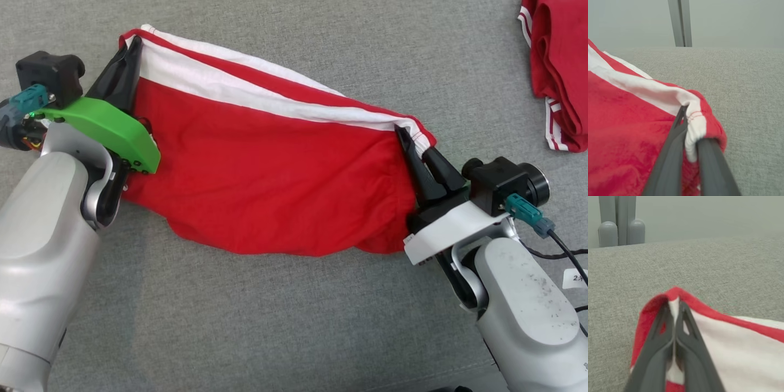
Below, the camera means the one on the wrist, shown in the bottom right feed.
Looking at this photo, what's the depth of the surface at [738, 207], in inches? ~23.5 in
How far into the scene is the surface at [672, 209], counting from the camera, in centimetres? ~51.0 cm
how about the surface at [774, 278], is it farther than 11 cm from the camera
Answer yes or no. yes
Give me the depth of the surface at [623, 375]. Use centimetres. ~11.1 cm
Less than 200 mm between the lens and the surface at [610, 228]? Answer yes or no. no
